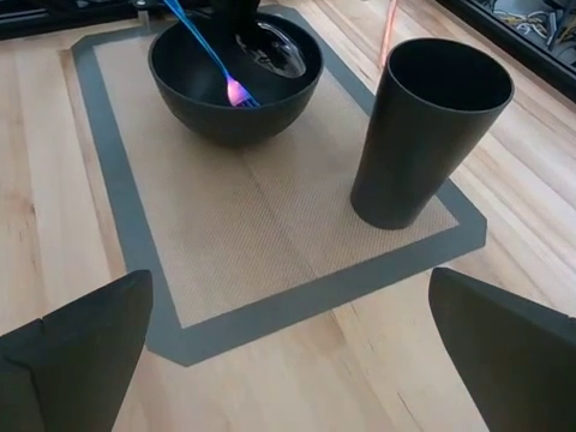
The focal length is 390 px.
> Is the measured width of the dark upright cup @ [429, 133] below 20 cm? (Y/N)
Y
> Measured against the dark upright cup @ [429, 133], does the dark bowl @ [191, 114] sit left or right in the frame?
Left
